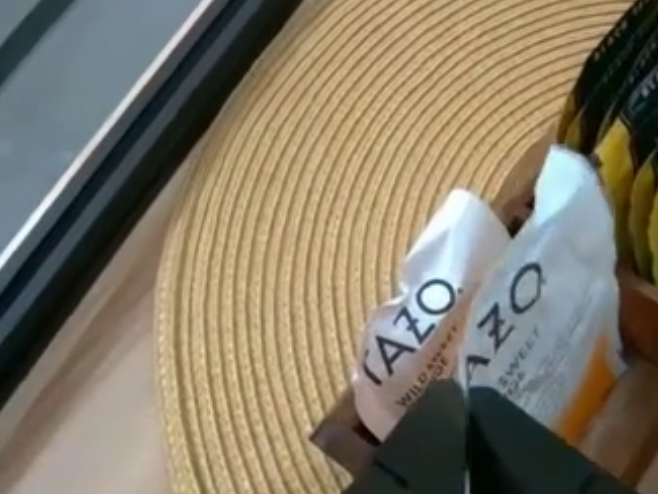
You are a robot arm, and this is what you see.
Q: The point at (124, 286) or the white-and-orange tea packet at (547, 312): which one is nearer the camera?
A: the white-and-orange tea packet at (547, 312)
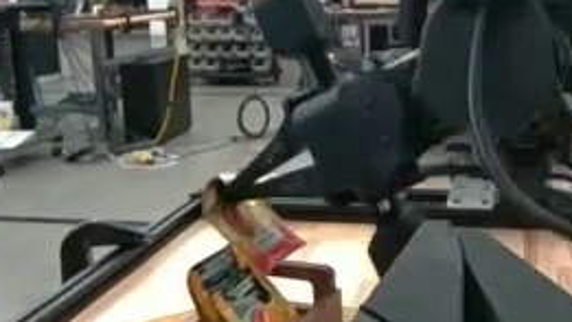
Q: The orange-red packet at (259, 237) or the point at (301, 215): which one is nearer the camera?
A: the orange-red packet at (259, 237)
